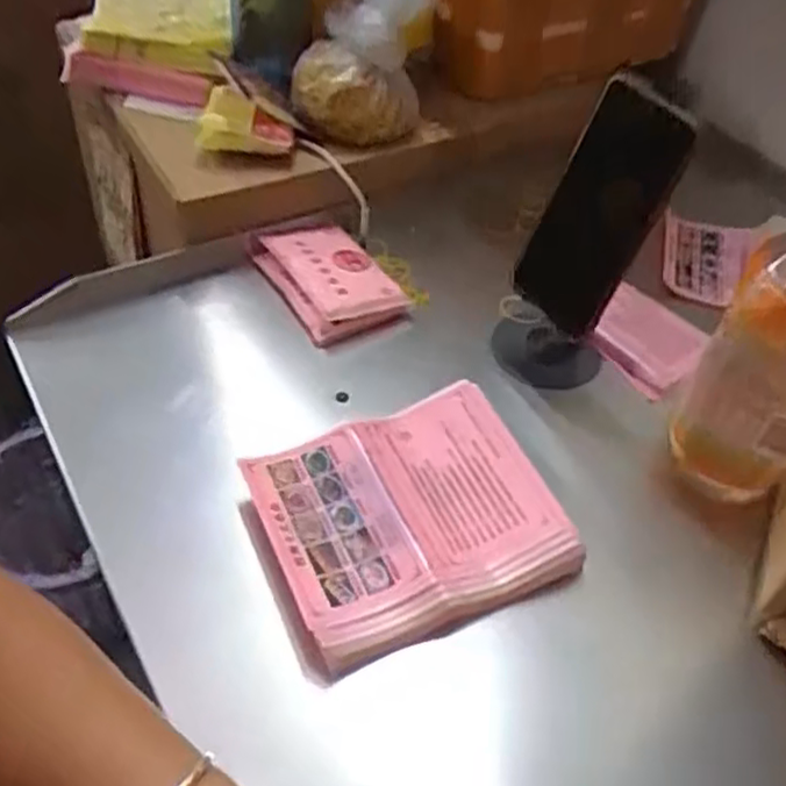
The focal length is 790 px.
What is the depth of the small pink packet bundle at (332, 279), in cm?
63.5
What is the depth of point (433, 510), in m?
0.459
